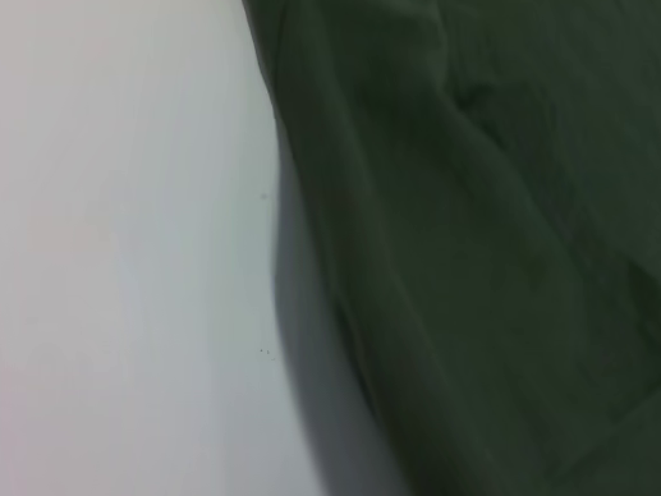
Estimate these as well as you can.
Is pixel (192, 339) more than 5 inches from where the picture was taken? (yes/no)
Yes.

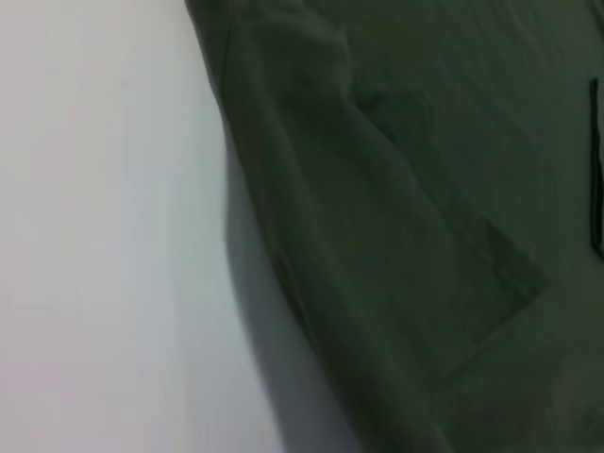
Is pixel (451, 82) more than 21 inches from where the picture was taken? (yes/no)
No.

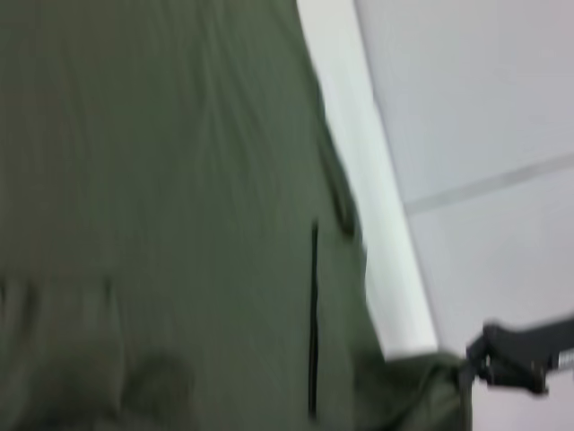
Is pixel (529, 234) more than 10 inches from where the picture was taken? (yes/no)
Yes.

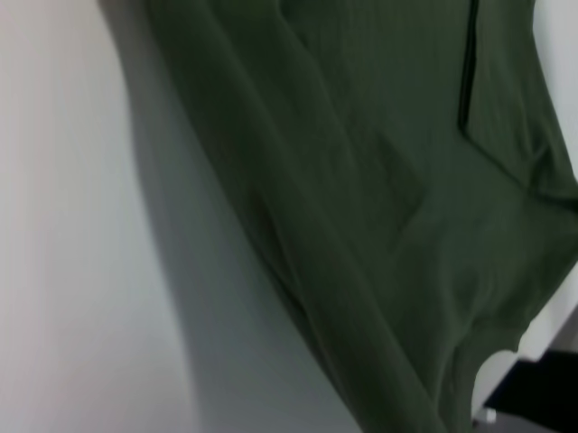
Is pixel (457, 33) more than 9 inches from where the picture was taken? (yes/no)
Yes.

